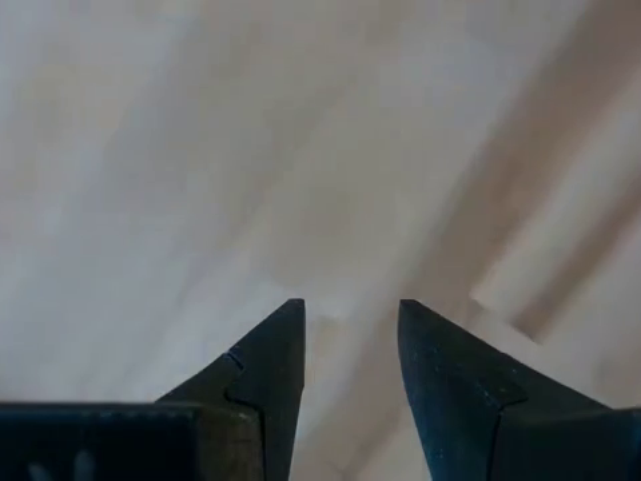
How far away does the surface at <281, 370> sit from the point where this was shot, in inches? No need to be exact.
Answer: 3 in, roughly.
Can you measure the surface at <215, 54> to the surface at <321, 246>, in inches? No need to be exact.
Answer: It's about 4 in.
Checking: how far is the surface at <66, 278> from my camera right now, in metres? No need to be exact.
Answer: Estimated at 0.20 m.
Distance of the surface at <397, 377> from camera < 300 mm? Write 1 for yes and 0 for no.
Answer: 1
